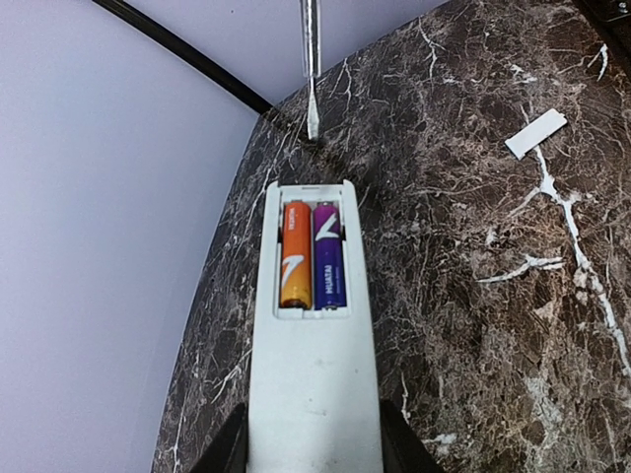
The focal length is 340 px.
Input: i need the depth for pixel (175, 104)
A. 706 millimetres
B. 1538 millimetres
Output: A
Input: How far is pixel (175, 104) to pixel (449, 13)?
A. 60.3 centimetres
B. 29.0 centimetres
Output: A
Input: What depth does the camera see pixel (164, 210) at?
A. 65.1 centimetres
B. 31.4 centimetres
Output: A
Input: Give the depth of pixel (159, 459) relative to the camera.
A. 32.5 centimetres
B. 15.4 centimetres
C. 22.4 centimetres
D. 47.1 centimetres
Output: D
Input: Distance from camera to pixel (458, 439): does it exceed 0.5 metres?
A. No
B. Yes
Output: A
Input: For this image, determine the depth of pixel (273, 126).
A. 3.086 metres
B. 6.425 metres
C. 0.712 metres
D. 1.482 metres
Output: C
